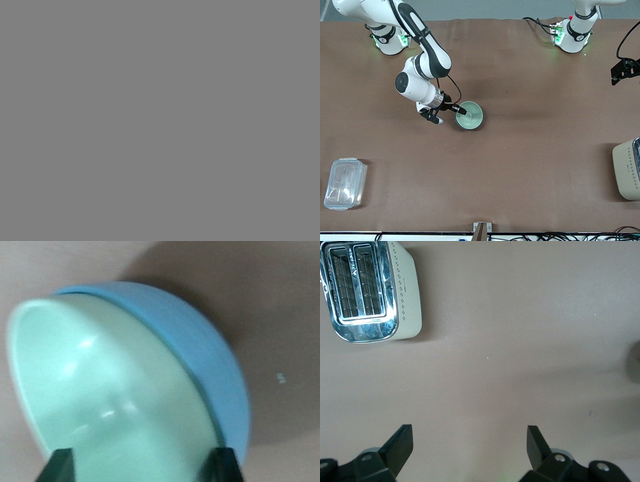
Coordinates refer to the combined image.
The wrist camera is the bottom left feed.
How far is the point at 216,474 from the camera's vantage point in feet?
0.493

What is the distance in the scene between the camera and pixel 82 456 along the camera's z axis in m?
0.214

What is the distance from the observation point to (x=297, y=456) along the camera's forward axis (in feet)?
0.796

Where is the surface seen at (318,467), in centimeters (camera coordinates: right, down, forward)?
(9.4, 6.2, 24.0)

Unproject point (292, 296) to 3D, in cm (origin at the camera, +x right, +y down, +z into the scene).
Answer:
(6.8, -3.3, 20.0)

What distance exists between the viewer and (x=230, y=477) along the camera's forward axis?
13.6 centimetres

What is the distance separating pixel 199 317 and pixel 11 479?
0.256m

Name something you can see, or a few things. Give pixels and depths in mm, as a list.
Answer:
- green bowl (115,423): 219 mm
- blue bowl (222,374): 170 mm

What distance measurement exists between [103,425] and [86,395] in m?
0.018

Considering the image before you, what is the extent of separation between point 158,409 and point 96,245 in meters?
0.128

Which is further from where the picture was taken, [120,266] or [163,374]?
[120,266]

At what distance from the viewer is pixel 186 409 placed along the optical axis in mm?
152

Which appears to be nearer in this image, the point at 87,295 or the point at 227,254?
the point at 87,295

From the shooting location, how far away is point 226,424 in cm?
16.3

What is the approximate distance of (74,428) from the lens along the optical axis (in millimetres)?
219

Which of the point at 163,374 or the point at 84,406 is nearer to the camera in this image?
the point at 163,374

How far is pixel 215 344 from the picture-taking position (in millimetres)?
176
